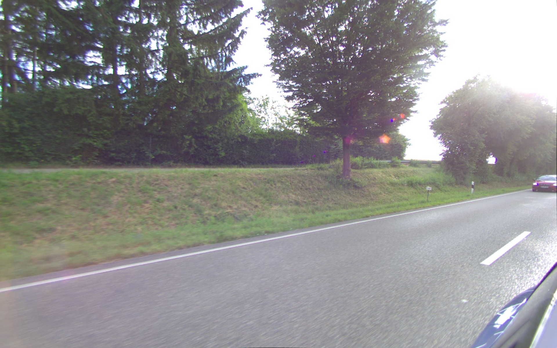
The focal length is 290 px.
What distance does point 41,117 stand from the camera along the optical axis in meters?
12.6

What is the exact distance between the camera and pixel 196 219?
341 inches

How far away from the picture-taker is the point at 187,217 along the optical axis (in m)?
8.57

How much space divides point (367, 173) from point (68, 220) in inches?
657

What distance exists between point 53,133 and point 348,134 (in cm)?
1382

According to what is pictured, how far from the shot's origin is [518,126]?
119 ft

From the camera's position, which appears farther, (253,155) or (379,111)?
(253,155)

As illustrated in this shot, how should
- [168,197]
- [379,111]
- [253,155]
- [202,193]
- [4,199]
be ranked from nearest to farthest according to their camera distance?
[4,199] < [168,197] < [202,193] < [379,111] < [253,155]

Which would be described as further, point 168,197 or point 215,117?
point 215,117

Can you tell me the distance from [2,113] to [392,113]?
56.1ft

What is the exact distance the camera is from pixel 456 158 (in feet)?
94.3

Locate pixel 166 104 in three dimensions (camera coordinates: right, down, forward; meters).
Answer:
(-6.58, -3.84, 17.41)

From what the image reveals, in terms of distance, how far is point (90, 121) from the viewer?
13.5m

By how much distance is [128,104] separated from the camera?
14.0m

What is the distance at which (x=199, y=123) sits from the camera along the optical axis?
17.1 metres

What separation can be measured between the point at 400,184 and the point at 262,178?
1159 cm

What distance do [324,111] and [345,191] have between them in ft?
14.0

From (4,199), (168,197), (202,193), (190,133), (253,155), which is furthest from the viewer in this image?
(253,155)

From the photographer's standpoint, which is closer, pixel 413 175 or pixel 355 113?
pixel 355 113

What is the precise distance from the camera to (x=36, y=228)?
6.66 m

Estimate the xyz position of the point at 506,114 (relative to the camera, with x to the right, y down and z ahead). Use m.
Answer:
(26.60, -6.19, 32.99)

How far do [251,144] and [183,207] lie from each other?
11.1 meters

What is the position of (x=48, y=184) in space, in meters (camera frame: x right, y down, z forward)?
(-6.37, 0.39, 8.10)
